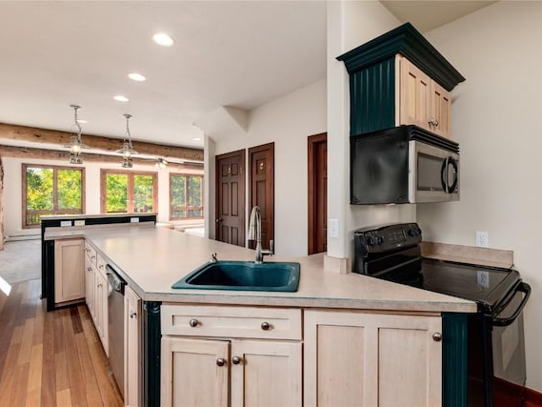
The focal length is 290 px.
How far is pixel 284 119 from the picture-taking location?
139 inches

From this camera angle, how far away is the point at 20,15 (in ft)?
6.61

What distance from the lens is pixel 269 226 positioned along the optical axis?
12.2ft

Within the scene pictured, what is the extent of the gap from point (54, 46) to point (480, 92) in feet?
10.9

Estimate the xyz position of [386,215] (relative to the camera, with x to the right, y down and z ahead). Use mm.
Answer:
(788, 85, 1943)

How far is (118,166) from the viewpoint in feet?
30.4

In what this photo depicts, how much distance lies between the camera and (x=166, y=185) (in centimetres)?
1075

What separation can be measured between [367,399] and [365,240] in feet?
2.44

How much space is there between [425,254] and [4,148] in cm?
904

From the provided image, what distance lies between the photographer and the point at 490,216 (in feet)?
6.37

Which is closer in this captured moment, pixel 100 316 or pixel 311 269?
pixel 311 269

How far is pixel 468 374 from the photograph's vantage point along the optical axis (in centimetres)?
117

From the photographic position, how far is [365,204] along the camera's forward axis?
5.34 feet

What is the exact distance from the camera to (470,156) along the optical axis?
2.03 metres

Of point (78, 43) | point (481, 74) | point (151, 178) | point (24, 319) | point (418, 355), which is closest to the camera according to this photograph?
point (418, 355)

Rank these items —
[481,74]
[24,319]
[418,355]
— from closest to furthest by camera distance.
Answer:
[418,355]
[481,74]
[24,319]

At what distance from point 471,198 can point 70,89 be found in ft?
13.8

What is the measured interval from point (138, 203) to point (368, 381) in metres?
10.4

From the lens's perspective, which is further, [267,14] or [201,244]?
[201,244]

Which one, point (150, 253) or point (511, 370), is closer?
point (511, 370)

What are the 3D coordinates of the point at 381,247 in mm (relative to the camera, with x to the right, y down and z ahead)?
(642, 254, 1651)

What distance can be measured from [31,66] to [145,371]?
121 inches

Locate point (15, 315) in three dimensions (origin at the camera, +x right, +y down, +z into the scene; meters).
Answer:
(-2.80, 1.22, 3.19)
